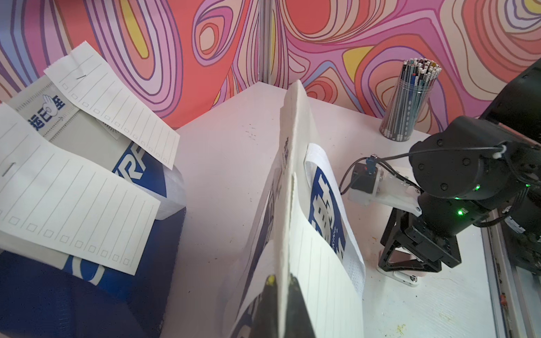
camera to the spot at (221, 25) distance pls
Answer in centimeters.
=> 66.1
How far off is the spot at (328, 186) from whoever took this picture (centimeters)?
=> 18.4
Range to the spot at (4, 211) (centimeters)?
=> 14.9
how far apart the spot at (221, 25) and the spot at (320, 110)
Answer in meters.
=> 0.377
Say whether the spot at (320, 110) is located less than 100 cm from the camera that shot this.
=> yes
